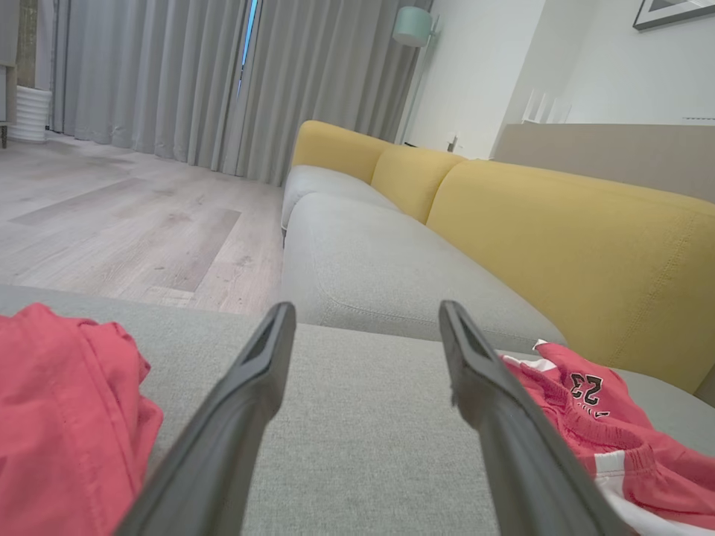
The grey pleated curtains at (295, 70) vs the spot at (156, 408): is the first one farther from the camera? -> yes
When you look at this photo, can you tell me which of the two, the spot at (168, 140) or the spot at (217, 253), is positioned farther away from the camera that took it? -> spot at (168, 140)
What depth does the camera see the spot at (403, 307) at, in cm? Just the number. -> 64
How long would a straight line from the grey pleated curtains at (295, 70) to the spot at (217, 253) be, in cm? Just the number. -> 242
